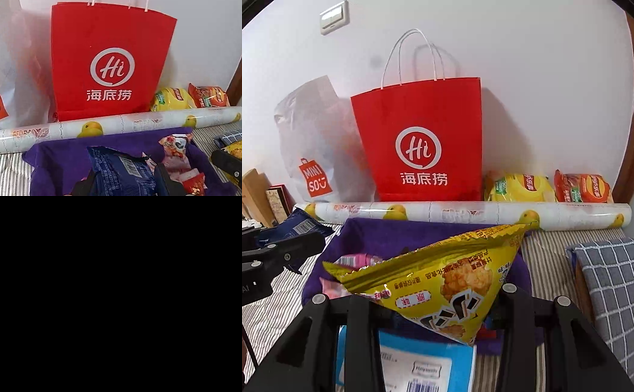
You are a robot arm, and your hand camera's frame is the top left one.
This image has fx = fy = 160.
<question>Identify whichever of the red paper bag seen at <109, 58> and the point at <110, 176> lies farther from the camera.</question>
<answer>The red paper bag seen at <109, 58> is further.</answer>
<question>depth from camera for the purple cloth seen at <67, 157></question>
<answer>Its depth is about 290 mm.</answer>
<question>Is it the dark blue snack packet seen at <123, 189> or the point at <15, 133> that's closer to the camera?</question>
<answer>Pretty sure it's the dark blue snack packet seen at <123, 189>.</answer>
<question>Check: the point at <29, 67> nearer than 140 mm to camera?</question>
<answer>no</answer>
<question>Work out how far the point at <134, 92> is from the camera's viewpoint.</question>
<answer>Depth: 360 mm.</answer>
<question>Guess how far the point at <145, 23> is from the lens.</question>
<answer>It's about 274 mm away.</answer>
